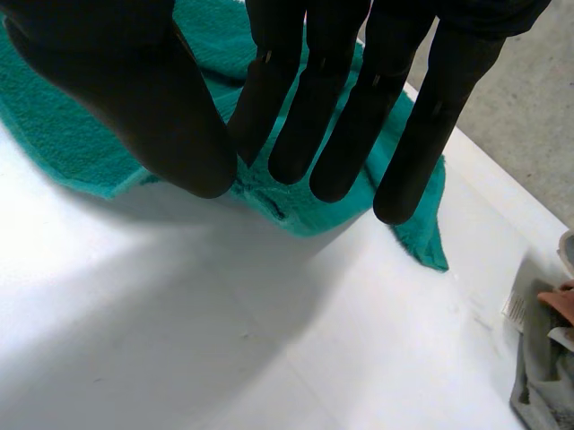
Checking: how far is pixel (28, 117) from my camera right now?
around 18.2cm
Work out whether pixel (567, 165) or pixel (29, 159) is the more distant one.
pixel (567, 165)
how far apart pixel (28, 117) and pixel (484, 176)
around 51.5cm
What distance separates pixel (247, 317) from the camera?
around 17.5cm
